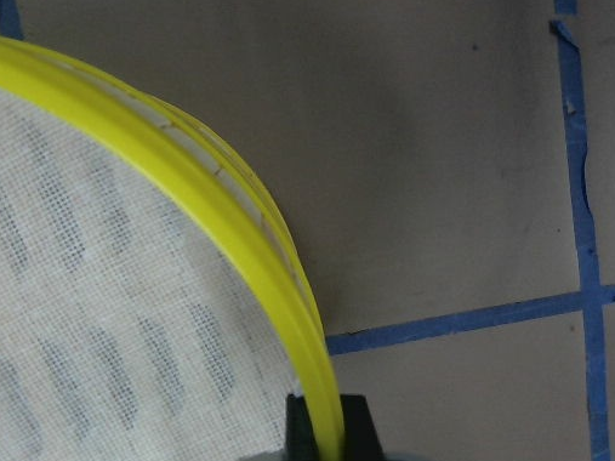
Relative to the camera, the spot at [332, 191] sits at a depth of 26cm.
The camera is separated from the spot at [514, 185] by 26cm.
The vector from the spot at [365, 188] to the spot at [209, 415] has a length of 13cm.
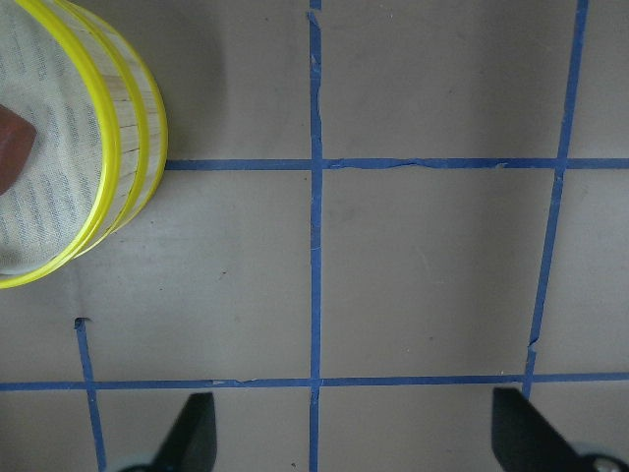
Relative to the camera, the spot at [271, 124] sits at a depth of 42cm.
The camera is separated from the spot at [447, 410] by 51cm.
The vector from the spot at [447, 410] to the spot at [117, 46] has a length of 48cm.
